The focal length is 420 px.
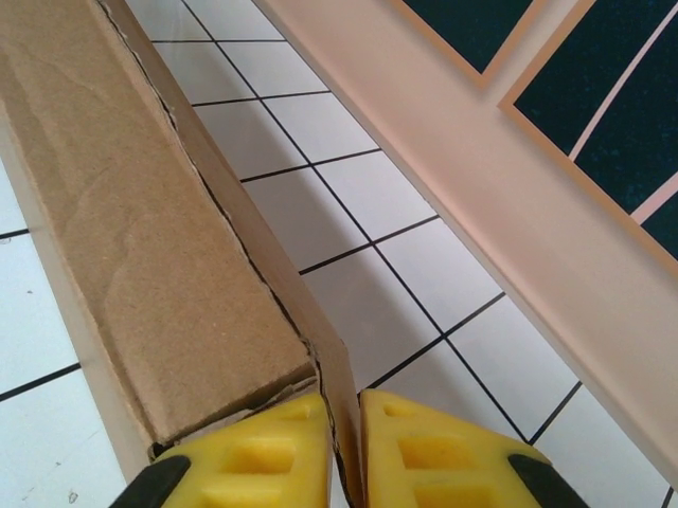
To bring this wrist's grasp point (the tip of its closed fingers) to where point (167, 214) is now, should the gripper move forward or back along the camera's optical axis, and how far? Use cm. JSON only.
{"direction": "forward", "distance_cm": 3.2}

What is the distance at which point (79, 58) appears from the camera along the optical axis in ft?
0.50

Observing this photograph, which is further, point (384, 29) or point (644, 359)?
point (384, 29)

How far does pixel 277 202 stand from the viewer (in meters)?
0.36

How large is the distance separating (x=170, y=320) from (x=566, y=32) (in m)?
0.38

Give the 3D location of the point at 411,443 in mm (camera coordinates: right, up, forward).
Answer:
(12, -31, 70)

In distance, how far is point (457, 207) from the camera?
1.471 ft

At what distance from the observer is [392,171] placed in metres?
0.44

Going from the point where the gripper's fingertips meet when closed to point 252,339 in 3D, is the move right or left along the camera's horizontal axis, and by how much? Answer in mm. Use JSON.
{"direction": "left", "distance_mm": 24}

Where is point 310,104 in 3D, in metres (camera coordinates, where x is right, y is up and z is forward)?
(-0.031, 0.170, 0.461)

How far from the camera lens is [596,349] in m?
0.39

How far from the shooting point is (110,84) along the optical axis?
14.9cm

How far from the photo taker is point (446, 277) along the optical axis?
0.38 metres

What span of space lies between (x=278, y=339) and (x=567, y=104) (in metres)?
0.35

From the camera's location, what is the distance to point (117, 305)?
107mm

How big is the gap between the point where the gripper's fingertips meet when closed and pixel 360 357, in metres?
0.21

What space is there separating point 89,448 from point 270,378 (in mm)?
170

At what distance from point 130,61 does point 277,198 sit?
205 millimetres

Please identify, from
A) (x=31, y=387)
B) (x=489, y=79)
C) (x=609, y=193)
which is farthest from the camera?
(x=489, y=79)

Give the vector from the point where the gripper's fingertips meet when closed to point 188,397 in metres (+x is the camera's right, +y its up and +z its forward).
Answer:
(-0.037, 0.002, 0.004)

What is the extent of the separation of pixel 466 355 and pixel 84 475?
26.7cm

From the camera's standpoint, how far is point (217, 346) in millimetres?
106

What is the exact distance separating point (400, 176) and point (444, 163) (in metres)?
0.05

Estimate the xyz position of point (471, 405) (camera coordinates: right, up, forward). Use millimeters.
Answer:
(100, -110, 312)

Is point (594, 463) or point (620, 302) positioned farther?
point (620, 302)

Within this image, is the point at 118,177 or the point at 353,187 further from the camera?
the point at 353,187

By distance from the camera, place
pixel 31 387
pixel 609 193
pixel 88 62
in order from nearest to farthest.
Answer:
pixel 88 62 → pixel 31 387 → pixel 609 193
